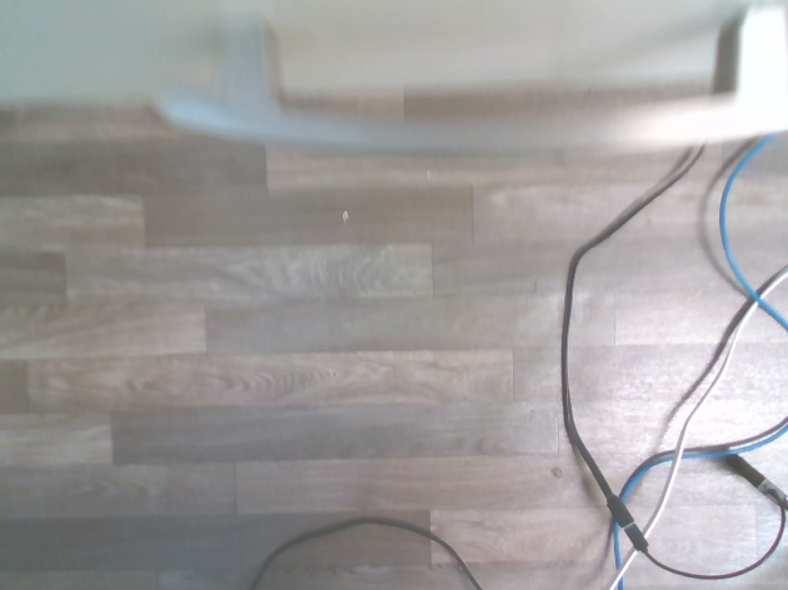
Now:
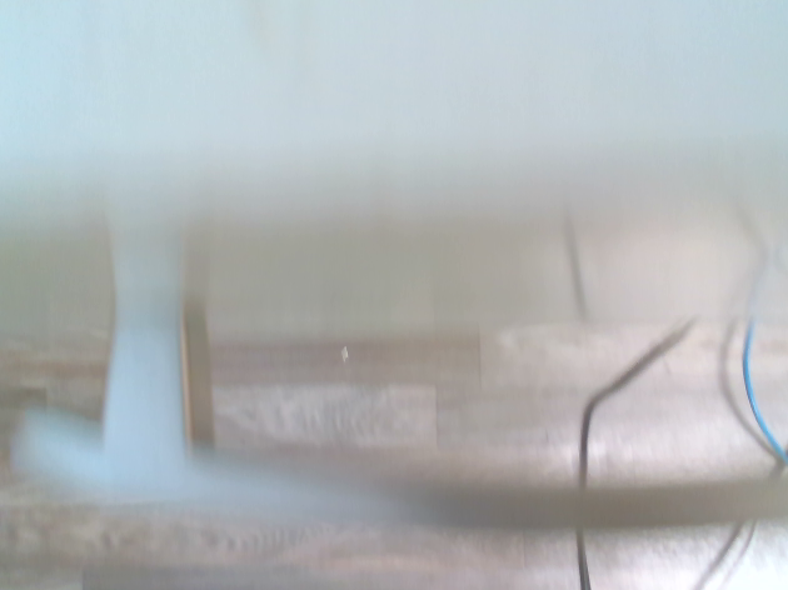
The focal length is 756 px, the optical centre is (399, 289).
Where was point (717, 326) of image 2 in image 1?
[697, 180]
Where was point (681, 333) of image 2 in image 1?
[663, 189]
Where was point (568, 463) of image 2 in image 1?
[553, 308]
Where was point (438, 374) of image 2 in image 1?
[433, 231]
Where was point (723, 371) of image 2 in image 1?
[701, 223]
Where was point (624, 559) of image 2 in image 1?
[604, 393]
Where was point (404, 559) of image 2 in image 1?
[404, 398]
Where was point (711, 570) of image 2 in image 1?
[682, 400]
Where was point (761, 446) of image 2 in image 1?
[734, 289]
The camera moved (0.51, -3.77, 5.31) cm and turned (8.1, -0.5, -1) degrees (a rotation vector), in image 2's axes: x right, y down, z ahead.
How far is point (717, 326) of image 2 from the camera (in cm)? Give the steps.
In image 1: (697, 180)
Lens distortion: small
Without the rotation = (697, 180) rotated by (-8.1, 0.5, 1) degrees = (703, 293)
Parallax in y = 293 − 326 = -33 px
Pixels from centre = 293 − 289 = 4 px
Depth = (focal length × move down − pixels from centre × move ahead) ÷ parallax = (756 × (-3.77) − 4 × 5.31) ÷ (-33) = (-2850.12 − 21.24) ÷ (-33) = -2871.36 ÷ (-33) = 87.0 cm
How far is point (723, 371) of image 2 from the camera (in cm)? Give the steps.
In image 1: (701, 223)
Lens distortion: small
Without the rotation = (701, 223) rotated by (-8.1, 0.5, 1) degrees = (708, 335)
Parallax in y = 335 − 371 = -36 px
Pixels from centre = 335 − 289 = 46 px
Depth = (focal length × move down − pixels from centre × move ahead) ÷ parallax = (756 × (-3.77) − 46 × 5.31) ÷ (-36) = (-2850.12 − 244.26) ÷ (-36) = -3094.38 ÷ (-36) = 86.0 cm
